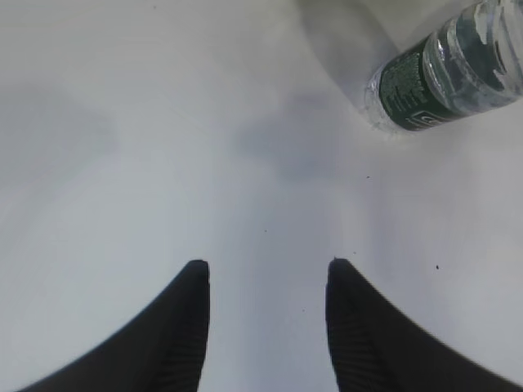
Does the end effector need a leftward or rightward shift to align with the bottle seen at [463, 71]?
right
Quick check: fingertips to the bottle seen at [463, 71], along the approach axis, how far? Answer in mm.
129 mm
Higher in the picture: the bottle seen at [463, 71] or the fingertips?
the bottle seen at [463, 71]
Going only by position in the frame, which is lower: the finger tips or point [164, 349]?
point [164, 349]
